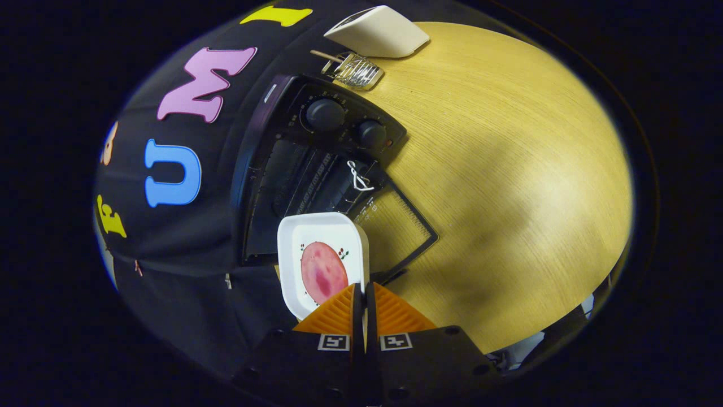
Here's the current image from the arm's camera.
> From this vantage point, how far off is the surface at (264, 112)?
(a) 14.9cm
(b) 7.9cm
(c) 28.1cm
a
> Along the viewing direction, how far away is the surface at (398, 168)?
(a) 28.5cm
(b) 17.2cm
a
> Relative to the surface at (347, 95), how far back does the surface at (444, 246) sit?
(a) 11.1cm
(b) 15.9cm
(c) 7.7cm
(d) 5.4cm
c
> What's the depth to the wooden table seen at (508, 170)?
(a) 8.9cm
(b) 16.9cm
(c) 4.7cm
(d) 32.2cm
b
